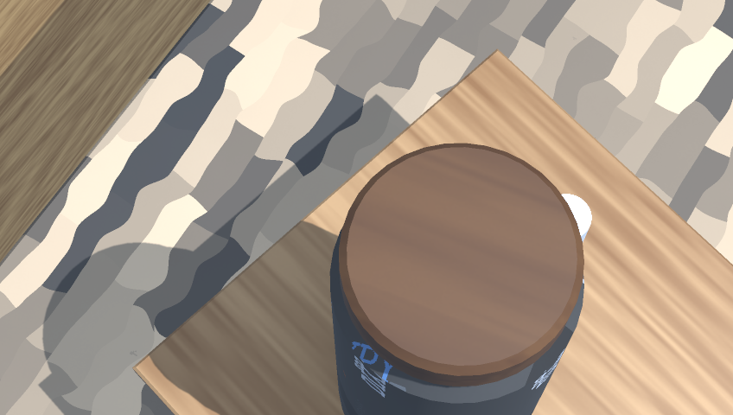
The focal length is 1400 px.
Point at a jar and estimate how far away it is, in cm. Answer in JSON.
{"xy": [454, 285], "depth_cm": 34.1}
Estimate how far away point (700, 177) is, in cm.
61.8
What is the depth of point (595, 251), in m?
0.49
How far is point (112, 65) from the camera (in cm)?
152.3
